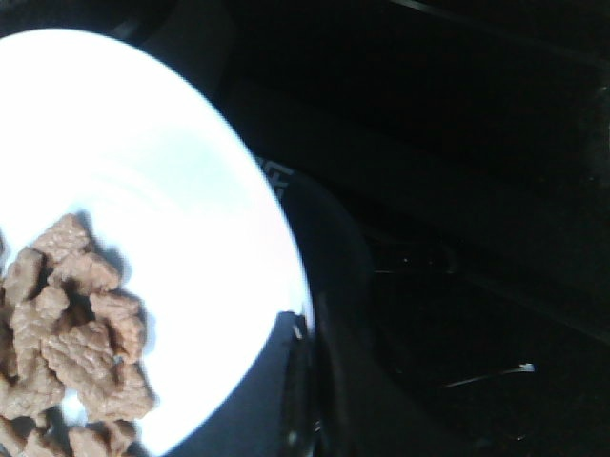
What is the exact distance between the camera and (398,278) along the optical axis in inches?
7.62

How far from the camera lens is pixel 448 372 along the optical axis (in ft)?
0.611

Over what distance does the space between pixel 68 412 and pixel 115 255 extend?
0.171 feet

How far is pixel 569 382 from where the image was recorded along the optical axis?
0.178 m

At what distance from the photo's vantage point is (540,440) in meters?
0.178

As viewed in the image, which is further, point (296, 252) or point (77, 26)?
point (77, 26)

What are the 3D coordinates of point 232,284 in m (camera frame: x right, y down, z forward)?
(-0.020, 0.019, 0.135)

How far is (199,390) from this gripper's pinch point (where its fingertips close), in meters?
0.047

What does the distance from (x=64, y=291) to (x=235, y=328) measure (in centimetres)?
5.8

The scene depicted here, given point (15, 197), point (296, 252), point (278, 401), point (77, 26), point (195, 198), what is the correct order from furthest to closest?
point (77, 26)
point (15, 197)
point (195, 198)
point (296, 252)
point (278, 401)

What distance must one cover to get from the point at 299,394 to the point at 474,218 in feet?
0.444

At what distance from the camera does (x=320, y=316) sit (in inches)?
4.20

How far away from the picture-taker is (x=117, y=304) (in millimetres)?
148

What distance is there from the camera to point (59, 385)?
0.485ft

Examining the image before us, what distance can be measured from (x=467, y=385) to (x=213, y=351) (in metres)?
0.104

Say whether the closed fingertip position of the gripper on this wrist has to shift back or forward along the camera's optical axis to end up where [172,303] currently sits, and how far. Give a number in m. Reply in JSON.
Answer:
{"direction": "forward", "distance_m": 0.029}

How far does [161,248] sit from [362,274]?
74 millimetres

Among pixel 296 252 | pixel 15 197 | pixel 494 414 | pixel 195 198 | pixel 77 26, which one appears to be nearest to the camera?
pixel 296 252

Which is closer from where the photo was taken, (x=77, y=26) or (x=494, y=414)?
(x=494, y=414)

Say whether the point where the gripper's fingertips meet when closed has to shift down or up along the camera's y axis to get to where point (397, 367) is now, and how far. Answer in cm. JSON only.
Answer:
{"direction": "down", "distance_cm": 2.8}

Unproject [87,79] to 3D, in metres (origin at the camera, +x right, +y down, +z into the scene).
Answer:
(-0.059, -0.038, 0.130)

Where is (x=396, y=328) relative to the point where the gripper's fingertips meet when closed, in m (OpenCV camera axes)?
(0.036, 0.013, 0.075)

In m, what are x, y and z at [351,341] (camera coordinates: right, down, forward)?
(0.010, 0.025, 0.095)

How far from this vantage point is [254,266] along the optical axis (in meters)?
0.129

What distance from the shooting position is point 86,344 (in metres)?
0.145

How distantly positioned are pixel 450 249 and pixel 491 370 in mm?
49

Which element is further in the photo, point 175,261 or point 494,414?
point 494,414
